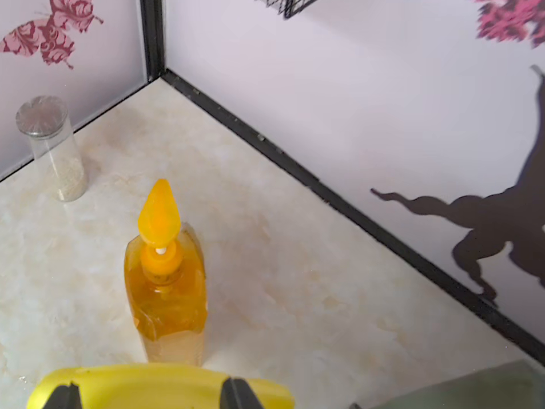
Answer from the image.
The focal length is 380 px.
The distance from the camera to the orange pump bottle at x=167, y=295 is 12.3 in.
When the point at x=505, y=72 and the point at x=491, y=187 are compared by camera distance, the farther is the point at x=491, y=187.
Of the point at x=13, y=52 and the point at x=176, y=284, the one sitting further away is the point at x=13, y=52.
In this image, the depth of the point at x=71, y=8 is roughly 20.8 in.
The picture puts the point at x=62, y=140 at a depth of 18.0 in.
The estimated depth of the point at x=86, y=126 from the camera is 24.9 in.
